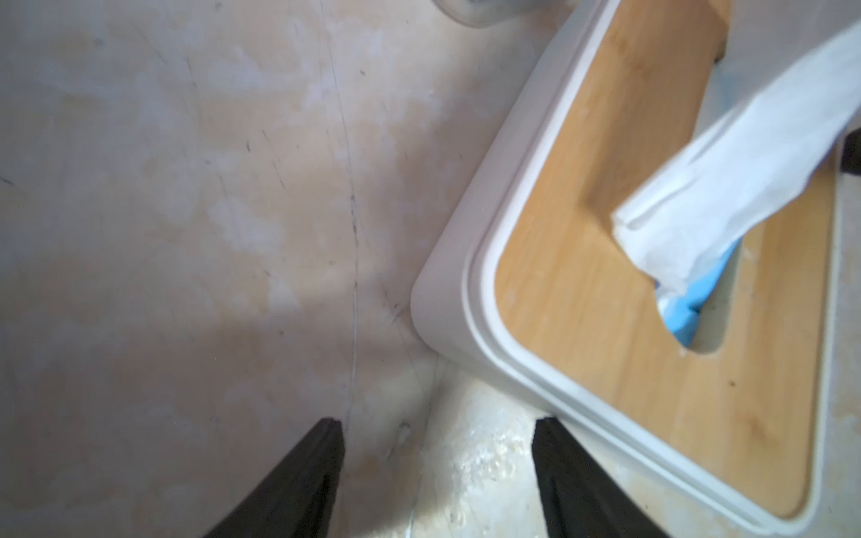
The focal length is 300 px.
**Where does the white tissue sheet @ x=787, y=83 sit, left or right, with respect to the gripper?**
right

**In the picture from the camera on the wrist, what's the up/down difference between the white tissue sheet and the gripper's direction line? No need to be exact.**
up: 4 inches

